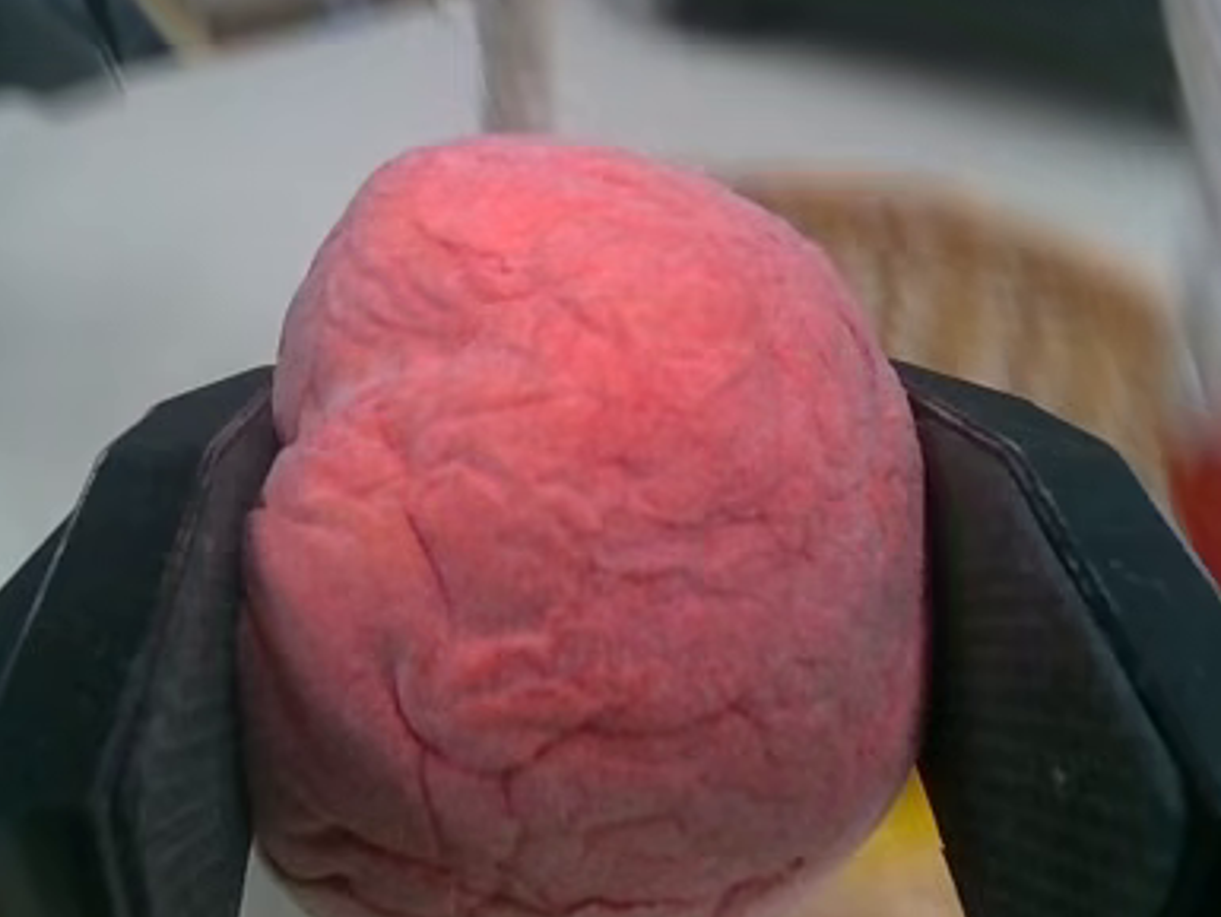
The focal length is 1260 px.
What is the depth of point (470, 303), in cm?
7.9
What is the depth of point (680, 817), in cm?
6.9
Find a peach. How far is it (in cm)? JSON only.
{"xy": [581, 544], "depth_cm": 6.8}
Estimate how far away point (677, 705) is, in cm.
6.7
